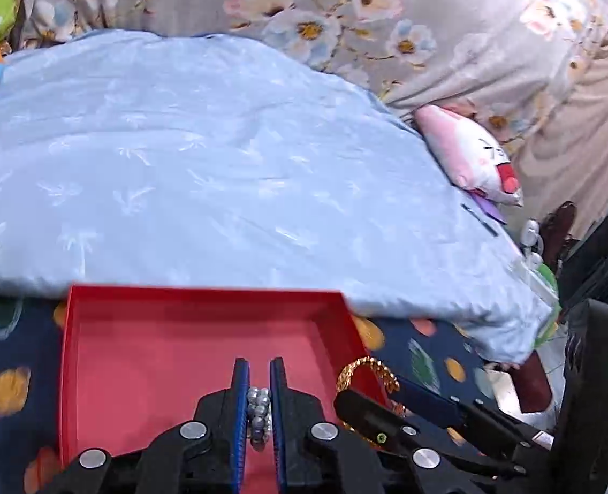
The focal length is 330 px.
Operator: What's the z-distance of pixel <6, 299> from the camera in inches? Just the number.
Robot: 7.7
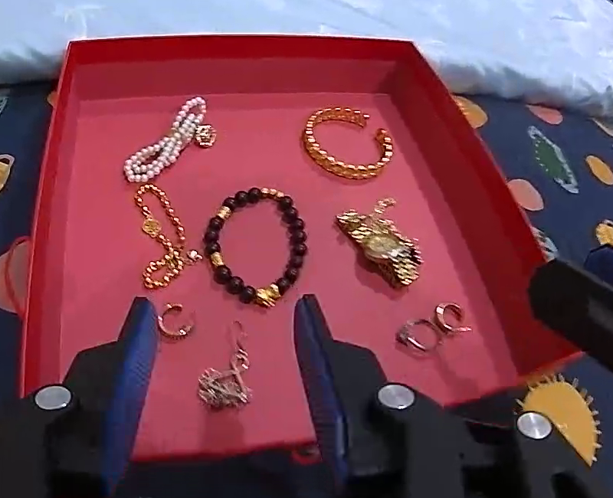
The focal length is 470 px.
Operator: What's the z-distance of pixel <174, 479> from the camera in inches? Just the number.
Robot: 6.9
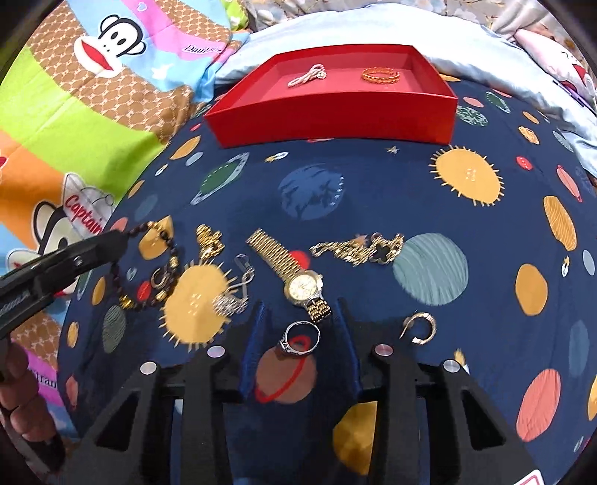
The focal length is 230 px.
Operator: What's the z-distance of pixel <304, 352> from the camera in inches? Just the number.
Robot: 4.6
